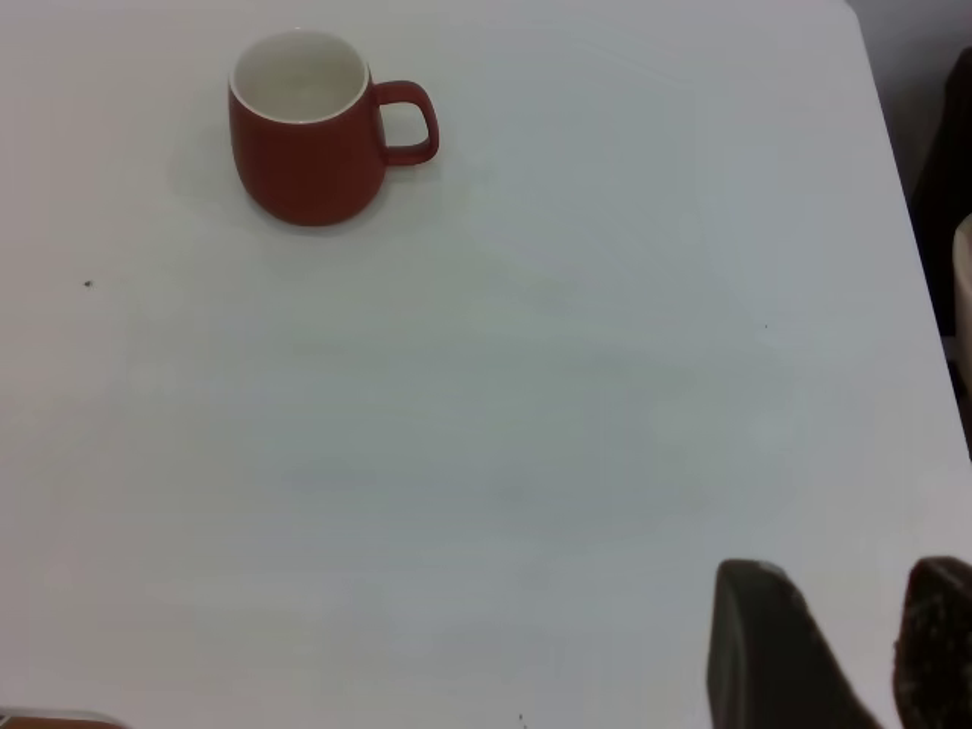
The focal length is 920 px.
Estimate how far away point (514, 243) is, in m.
0.584
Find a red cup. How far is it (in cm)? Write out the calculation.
Pixel: (312, 155)
Edge pixels: (261, 40), (376, 195)
Size in the image = sqrt((376 - 261)^2 + (195 - 40)^2) = 193 px
Physical size: about 10.9 cm
Depth = focal length * physical size / size in the image = 920 * 10.9 / 193 = 52.0 cm
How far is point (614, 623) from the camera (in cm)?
46.8
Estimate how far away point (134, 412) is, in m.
0.515
